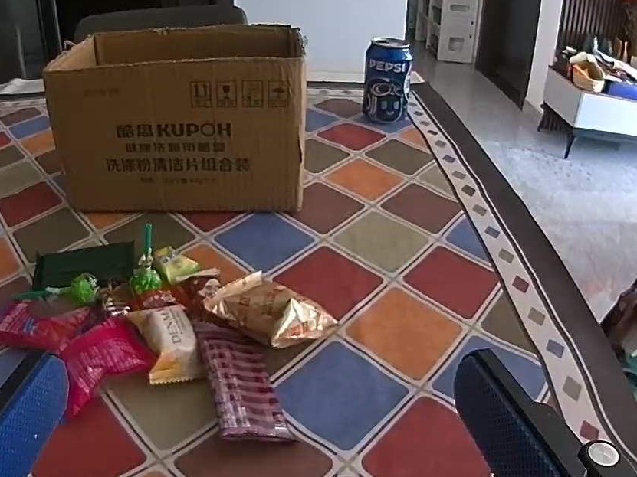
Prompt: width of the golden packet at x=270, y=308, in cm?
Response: Close to 4.0 cm.

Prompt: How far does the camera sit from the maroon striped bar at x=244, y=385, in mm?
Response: Looks like 270 mm.

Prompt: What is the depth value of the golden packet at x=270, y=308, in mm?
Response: The camera is 295 mm from the golden packet at x=270, y=308.

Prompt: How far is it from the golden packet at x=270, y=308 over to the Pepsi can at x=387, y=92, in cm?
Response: About 40.3 cm, straight-line.

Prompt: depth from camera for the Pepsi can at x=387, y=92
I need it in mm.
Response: 593 mm from the camera.

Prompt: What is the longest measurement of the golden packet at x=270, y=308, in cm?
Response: About 7.6 cm, I think.

